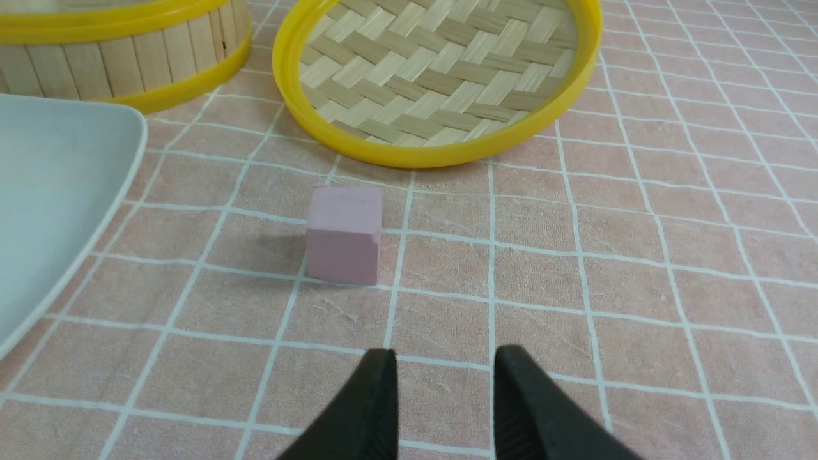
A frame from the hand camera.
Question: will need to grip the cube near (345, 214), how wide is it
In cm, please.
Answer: Approximately 3.3cm

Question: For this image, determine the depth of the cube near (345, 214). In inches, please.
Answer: Approximately 10.6in

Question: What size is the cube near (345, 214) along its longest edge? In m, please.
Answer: Approximately 0.047m

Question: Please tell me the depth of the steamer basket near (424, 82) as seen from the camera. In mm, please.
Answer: Approximately 409mm

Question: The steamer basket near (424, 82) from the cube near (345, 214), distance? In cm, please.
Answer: Approximately 17.6cm

